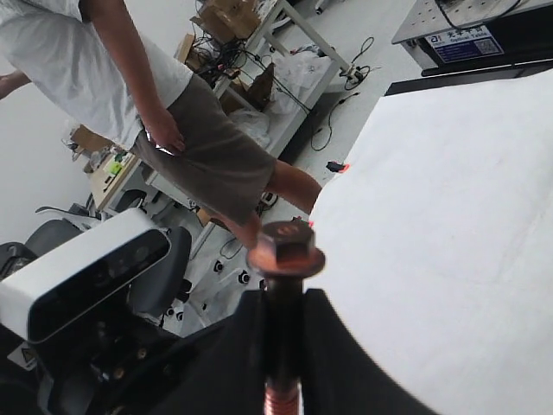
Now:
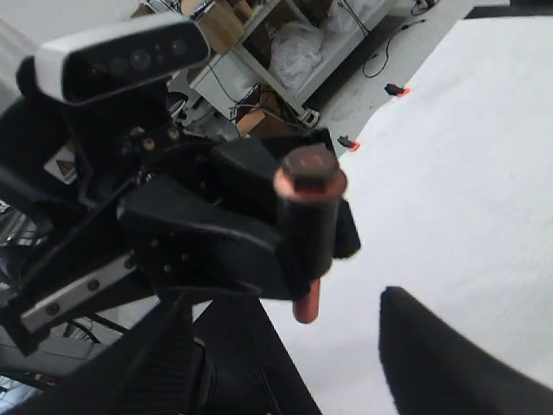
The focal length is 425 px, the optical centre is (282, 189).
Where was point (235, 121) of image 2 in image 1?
[195, 210]
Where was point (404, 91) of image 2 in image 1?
[344, 167]
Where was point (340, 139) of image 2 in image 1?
[293, 220]
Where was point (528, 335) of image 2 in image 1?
[500, 399]
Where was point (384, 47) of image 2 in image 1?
[326, 122]
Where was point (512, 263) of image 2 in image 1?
[471, 325]
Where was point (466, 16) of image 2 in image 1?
[386, 93]
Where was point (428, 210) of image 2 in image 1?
[385, 281]
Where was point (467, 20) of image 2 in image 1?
[387, 96]
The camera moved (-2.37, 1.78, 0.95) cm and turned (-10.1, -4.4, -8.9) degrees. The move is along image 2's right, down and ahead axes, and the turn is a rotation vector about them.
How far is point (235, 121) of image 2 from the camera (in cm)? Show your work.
Same point in image 1: (195, 210)
Lens distortion: small
Without the rotation = (195, 210) rotated by (10.1, 4.4, 8.9) degrees = (231, 124)
Shift in x = 231 - 235 = -4 px, too small to triangulate
Estimated depth ~ 265.7 cm
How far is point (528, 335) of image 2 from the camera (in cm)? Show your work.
Same point in image 1: (500, 399)
Lens distortion: small
Without the rotation = (500, 399) rotated by (10.1, 4.4, 8.9) degrees = (496, 350)
Shift in x = 496 - 528 = -32 px
Pixels from centre = 496 - 282 = 214 px
Depth = (focal length * move right - pixels from centre * move ahead) / shift = (425 * (-2.37) - 214 * 0.95) / (-32) = (-1007.25 - 203.3) / (-32) = -1210.55 / (-32) = 37.8 cm
